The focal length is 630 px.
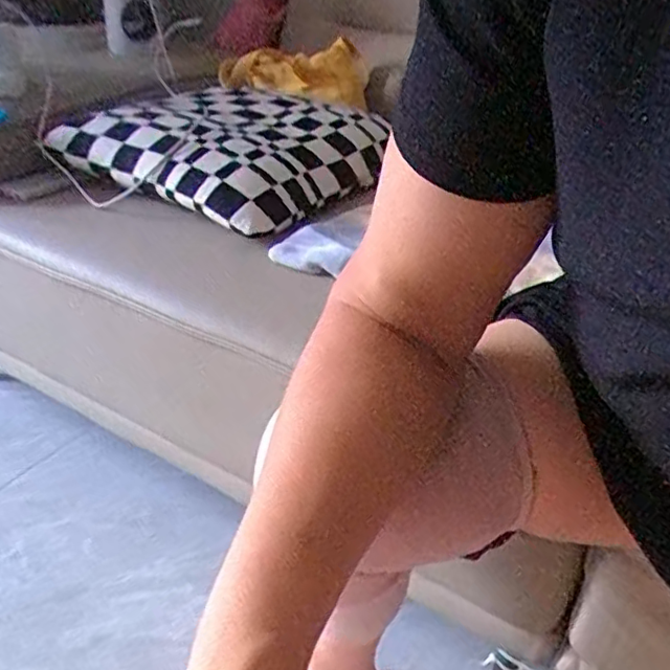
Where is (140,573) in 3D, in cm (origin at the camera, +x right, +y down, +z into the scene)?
(-25.9, 31.8, 84.0)

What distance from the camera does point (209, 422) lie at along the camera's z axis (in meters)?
0.769

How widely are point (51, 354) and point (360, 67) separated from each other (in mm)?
704

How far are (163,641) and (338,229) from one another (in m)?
0.551

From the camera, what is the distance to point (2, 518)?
93.0 cm

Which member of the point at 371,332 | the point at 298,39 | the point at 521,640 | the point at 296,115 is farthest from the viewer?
the point at 298,39

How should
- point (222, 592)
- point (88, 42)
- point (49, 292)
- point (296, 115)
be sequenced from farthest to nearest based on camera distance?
point (88, 42) > point (296, 115) > point (49, 292) > point (222, 592)

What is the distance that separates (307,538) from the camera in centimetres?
26.0

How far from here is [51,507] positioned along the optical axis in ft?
3.082

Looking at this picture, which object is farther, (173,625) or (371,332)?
(173,625)

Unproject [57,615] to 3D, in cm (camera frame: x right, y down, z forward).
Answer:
(-35.1, 35.4, 79.5)

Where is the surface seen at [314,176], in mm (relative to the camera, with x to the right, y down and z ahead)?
(-27, -207, 823)

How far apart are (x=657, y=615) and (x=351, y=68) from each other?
0.940 m

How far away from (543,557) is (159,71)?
2.987ft

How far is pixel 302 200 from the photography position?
795 millimetres

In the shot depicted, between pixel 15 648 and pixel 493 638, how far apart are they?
22.04 inches

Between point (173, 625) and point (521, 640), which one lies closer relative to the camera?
point (521, 640)

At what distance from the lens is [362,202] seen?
2.837 feet

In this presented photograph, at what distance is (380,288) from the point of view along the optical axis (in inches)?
12.84

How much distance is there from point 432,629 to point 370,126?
0.709 m

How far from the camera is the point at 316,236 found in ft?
2.447

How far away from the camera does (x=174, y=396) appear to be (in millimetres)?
760

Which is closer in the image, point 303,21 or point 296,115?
point 296,115
